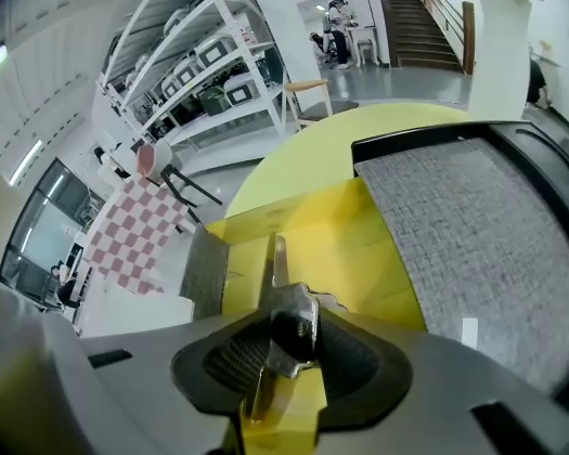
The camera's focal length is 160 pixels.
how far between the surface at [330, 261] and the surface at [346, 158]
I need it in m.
I get 0.185 m.
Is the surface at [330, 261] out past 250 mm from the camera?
No
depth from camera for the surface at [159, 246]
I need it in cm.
Somewhere near 105.5 cm.
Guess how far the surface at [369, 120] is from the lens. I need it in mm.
About 287 mm.
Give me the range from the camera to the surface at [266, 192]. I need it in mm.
Its depth is about 272 mm.
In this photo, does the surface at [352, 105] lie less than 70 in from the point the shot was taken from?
Yes
